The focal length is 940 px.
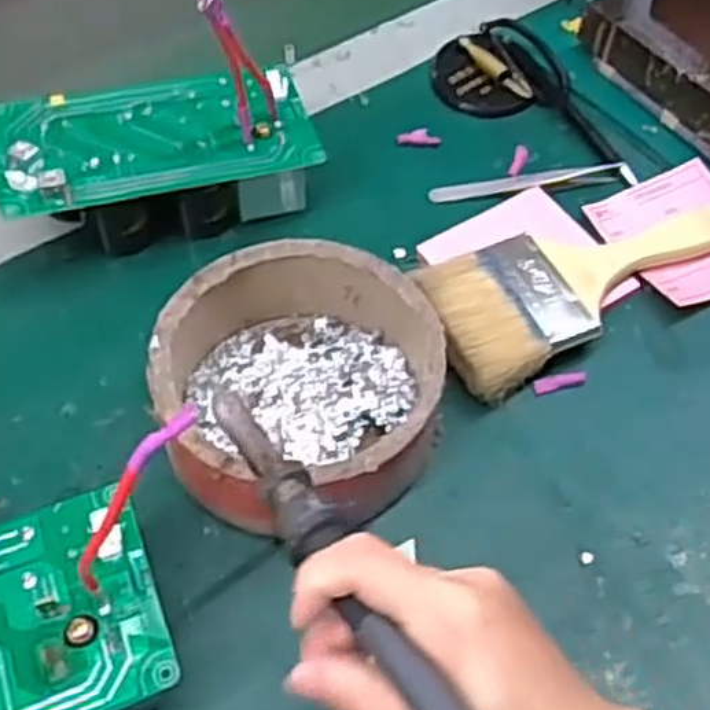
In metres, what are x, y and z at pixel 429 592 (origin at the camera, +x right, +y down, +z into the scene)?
(0.023, 0.068, 0.283)

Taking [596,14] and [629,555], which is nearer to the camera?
[629,555]

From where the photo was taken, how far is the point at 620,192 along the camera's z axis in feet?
1.726

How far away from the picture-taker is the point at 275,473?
0.334 meters

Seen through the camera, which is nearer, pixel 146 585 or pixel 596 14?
pixel 146 585

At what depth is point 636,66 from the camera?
55.4cm

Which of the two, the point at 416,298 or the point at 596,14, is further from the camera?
the point at 596,14

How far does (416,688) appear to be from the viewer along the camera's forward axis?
0.279 meters

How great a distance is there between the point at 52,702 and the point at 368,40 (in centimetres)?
43.0

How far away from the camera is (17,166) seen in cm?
45.6

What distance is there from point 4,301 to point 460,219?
23.7 cm

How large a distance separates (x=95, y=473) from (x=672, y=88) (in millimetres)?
381

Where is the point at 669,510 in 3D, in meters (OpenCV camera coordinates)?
(0.142, 0.068, 0.421)

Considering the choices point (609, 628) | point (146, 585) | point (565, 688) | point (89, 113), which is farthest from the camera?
point (89, 113)

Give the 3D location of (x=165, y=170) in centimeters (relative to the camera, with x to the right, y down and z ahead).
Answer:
(-9.2, -9.2, 46.9)

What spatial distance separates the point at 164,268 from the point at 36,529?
0.179m

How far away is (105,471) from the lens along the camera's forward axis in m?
0.437

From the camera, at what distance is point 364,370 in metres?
0.454

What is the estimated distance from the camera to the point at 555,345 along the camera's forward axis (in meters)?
0.448

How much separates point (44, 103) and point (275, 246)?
15.3 cm

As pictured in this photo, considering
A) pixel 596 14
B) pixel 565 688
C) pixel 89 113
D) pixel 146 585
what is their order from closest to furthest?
pixel 565 688 → pixel 146 585 → pixel 89 113 → pixel 596 14

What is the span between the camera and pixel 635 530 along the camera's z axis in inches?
16.39

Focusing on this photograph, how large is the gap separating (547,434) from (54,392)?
230 millimetres
